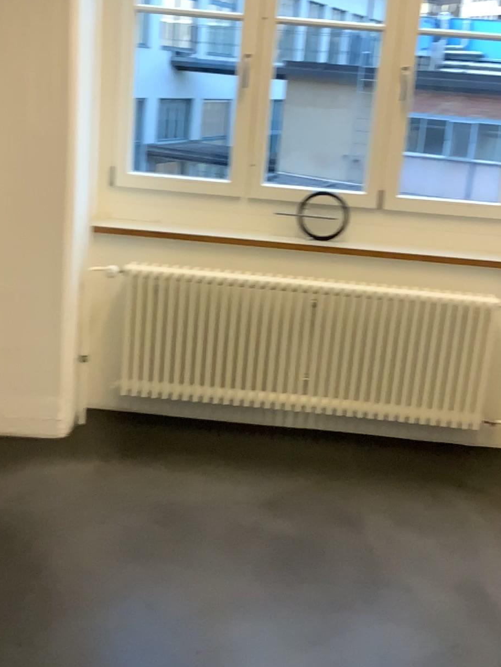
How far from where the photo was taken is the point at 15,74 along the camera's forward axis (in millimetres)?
3367

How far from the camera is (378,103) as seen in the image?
151 inches

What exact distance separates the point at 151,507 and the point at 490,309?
1.67 m

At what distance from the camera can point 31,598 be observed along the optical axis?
270 centimetres

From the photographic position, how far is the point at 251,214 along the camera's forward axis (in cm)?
406

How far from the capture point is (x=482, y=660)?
2.60 meters

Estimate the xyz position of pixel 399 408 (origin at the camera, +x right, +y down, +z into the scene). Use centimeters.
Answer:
(66, 33, 394)

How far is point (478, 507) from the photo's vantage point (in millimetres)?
3501

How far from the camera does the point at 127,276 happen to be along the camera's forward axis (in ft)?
12.6

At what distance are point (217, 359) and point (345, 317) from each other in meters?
0.60

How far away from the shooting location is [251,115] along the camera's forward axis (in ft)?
12.8

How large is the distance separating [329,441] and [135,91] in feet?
5.95

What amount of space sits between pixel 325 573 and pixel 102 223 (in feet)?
6.13

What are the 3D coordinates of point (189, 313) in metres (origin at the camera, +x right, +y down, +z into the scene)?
(-0.27, -0.09, 3.89)

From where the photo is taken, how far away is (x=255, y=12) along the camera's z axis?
3.78 meters

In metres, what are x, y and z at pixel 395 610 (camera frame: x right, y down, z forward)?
(0.45, 0.86, 2.80)

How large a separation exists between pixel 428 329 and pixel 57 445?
1661mm

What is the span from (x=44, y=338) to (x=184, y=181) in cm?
101
